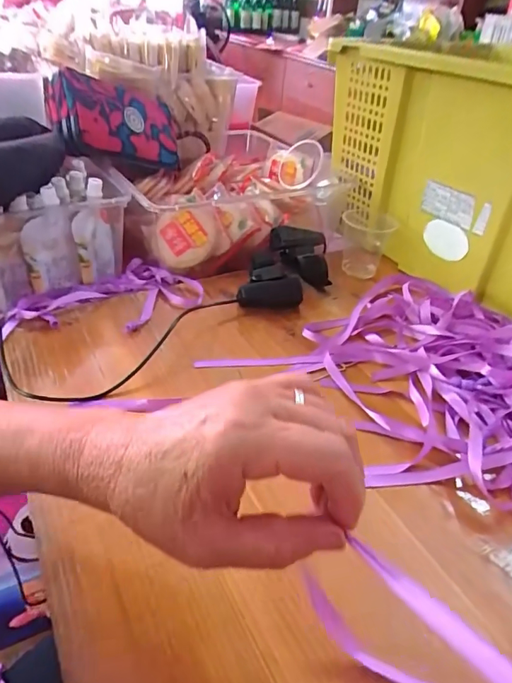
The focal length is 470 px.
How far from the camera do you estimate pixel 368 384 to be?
17.46 inches

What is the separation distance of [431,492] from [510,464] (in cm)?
6.7

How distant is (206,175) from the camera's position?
30.13 inches

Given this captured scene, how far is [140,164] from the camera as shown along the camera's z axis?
672 mm

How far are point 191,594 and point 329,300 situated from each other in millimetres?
366

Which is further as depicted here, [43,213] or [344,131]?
[344,131]

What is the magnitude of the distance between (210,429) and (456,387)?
1.002ft

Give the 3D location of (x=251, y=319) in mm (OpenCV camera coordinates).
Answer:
(-5, -25, 526)

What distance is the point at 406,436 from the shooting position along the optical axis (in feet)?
1.26

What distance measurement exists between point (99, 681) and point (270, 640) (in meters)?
0.09

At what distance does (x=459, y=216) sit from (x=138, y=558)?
48.1 cm

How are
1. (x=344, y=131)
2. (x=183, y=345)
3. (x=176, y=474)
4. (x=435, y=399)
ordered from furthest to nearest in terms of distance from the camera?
(x=344, y=131)
(x=183, y=345)
(x=435, y=399)
(x=176, y=474)

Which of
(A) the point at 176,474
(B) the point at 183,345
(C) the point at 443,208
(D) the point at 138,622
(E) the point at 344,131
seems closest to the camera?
(A) the point at 176,474

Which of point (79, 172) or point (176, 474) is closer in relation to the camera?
point (176, 474)

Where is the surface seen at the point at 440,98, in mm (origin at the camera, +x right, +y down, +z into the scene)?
(203, -268, 515)

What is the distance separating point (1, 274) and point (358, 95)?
504mm

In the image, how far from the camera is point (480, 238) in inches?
20.85

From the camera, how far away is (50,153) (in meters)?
0.53

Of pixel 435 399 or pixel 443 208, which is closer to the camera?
pixel 435 399

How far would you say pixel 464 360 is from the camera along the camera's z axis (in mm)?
447

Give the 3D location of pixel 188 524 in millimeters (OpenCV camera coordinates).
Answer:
(-27, 74, 188)

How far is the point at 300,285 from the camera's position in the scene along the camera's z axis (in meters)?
0.54

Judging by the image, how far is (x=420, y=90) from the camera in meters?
0.53
